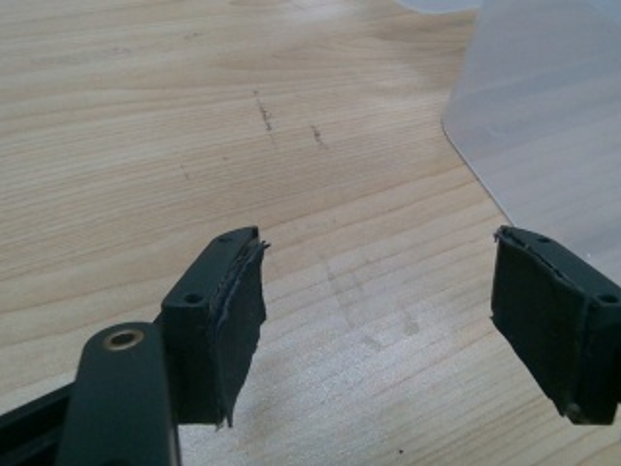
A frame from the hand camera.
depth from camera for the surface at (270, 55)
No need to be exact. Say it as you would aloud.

twenty-three centimetres

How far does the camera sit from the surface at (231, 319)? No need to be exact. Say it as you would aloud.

eight centimetres

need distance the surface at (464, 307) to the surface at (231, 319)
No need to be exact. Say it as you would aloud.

eleven centimetres

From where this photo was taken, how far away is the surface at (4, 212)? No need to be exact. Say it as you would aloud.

seventeen centimetres

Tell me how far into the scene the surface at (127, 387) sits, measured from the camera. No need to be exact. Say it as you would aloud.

six centimetres

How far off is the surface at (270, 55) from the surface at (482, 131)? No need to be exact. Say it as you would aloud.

twelve centimetres

